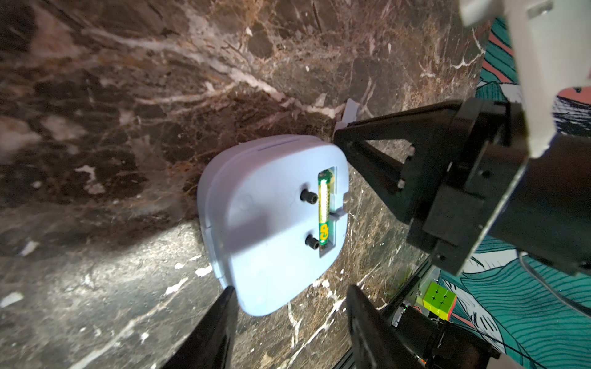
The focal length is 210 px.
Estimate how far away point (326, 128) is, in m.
0.17
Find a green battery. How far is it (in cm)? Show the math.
Location: (325, 176)
Opposite edges: (321, 248), (325, 170)
Size in pixels = √((325 − 321)² + (248 − 170)²) = 78 px
Physical size ≈ 5.1 cm
Depth = focal length × physical size / size in pixels = 210 × 5.1 / 78 = 13.7 cm
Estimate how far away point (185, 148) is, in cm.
10.7
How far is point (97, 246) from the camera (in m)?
0.09
